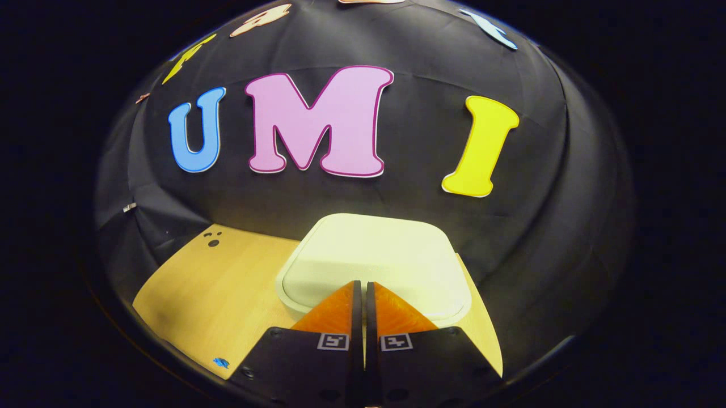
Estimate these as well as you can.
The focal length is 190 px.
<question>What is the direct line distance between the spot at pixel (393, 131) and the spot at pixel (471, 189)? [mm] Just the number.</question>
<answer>261</answer>
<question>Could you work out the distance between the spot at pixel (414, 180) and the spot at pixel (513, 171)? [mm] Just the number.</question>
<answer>297</answer>
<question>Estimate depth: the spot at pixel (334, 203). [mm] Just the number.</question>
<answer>475</answer>
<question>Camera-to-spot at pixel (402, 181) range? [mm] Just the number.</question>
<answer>419</answer>
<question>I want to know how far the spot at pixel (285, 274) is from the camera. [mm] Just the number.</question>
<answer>165</answer>
